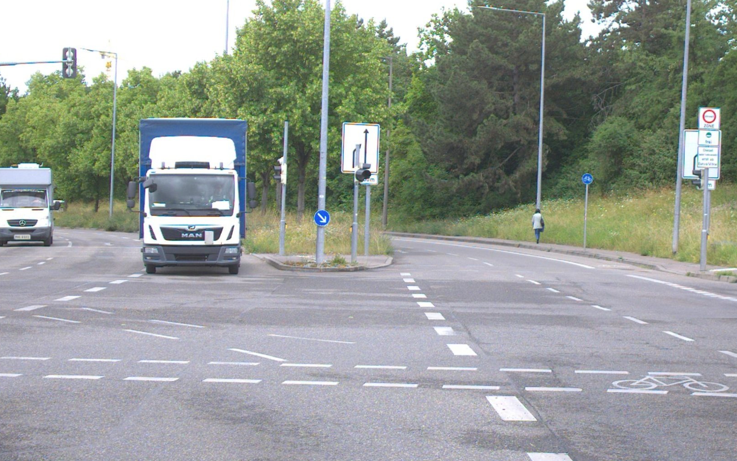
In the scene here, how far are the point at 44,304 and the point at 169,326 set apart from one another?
212 inches

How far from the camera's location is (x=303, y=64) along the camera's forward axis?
197 feet

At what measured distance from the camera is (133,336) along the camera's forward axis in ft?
61.6

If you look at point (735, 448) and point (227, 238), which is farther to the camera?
point (227, 238)

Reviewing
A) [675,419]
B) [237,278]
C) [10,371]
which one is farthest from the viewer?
[237,278]

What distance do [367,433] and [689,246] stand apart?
145 ft

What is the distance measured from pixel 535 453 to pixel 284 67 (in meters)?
51.3

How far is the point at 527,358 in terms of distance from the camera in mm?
16379

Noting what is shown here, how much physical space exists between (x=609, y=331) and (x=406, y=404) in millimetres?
9289

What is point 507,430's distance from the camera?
422 inches

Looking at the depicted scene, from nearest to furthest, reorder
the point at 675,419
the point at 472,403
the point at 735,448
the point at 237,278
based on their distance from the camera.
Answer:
the point at 735,448, the point at 675,419, the point at 472,403, the point at 237,278

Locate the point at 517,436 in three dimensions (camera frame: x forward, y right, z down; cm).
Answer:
(1052, 101, 138)

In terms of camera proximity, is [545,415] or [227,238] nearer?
[545,415]

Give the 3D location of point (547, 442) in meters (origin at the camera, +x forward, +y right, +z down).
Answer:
(10.18, 1.17, 1.37)

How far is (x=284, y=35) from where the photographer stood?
59.8m

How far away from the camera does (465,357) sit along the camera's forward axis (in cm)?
1642

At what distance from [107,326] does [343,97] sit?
4016 cm

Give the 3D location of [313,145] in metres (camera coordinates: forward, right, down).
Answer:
(61.09, -2.16, -3.30)

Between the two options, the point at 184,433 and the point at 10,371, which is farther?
the point at 10,371

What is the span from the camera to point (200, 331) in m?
19.6

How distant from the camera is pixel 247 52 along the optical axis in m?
69.4

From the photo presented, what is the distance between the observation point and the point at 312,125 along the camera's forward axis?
5820 centimetres

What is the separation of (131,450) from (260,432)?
1211mm
